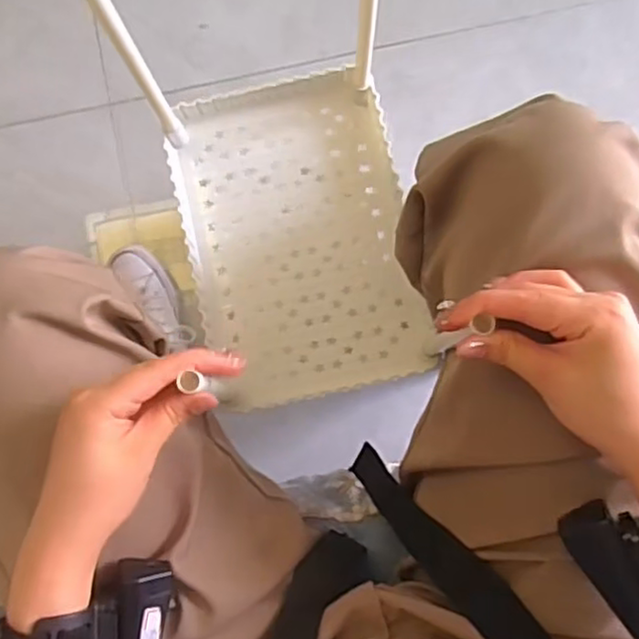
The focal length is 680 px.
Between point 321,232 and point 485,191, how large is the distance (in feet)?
0.75

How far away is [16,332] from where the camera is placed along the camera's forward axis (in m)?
0.40

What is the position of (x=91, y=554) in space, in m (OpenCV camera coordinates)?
(-0.120, 0.124, 0.355)

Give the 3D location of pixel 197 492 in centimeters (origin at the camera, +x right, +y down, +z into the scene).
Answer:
(-7.7, 10.9, 42.7)

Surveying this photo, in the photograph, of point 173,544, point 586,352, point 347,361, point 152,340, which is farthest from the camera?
point 347,361

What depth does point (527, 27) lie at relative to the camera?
0.94m

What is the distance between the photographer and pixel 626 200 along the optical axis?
40.6 centimetres

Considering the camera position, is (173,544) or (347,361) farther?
(347,361)

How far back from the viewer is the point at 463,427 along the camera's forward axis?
0.44 m

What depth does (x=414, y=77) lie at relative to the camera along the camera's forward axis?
3.112 ft

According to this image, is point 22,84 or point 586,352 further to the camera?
point 22,84

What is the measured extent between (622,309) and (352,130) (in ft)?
1.17

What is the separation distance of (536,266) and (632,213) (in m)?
0.06

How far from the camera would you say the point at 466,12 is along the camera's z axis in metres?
0.95

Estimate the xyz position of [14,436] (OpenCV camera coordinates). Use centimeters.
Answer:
(-18.9, 7.2, 41.3)

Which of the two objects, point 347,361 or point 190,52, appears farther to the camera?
point 190,52

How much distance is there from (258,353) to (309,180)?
0.560 ft

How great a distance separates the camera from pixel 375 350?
0.61m

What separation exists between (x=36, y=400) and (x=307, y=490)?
0.29 meters

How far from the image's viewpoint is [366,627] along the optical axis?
420mm

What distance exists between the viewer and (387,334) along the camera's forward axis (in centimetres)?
61.6

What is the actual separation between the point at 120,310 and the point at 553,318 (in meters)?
0.27

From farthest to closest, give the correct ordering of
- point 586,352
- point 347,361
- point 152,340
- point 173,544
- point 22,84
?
point 22,84 > point 347,361 > point 152,340 > point 173,544 > point 586,352
